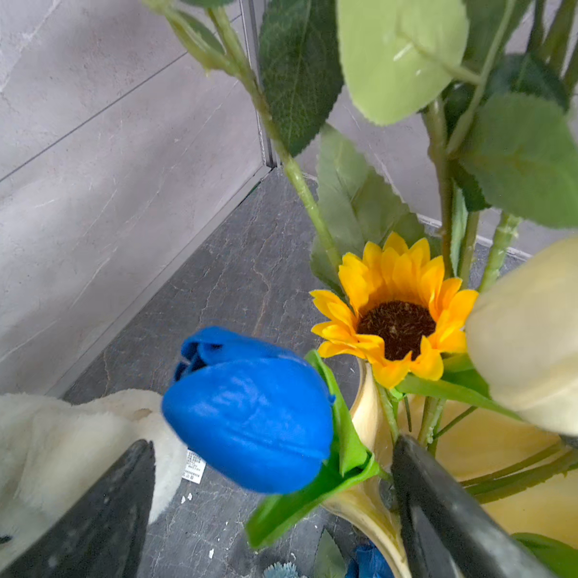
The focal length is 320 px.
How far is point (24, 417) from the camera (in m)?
0.205
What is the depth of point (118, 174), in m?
0.411
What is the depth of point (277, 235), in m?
0.533
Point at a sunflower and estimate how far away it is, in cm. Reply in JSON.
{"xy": [393, 302], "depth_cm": 16.2}
